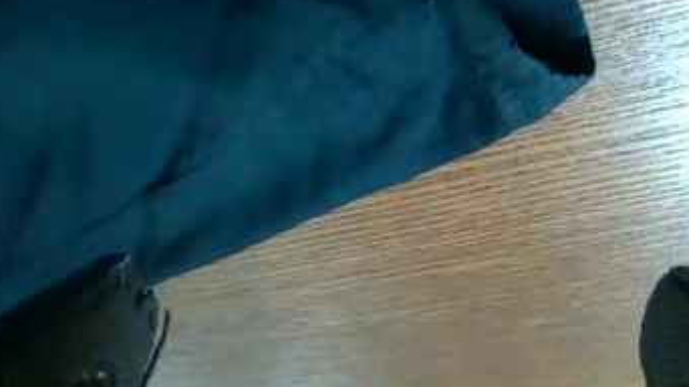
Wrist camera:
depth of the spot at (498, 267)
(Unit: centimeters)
17.6 cm
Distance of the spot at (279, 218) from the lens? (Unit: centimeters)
16.8 cm
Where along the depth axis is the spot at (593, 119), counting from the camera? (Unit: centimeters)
14.2 cm
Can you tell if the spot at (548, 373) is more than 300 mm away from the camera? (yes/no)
No
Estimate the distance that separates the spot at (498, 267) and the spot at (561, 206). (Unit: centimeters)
2.6 cm
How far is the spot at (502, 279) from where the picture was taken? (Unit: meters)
0.179 m
